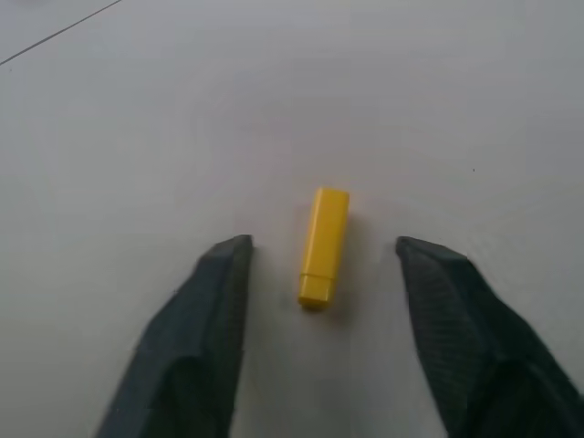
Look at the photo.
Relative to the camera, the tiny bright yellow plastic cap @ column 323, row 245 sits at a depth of 4 inches.
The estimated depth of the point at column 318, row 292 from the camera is 4 inches.
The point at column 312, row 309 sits 4 inches from the camera.
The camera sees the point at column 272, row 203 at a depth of 4 inches.
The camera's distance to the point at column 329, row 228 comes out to 4 inches.
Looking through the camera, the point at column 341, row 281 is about 4 inches away.
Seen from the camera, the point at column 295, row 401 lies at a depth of 3 inches.
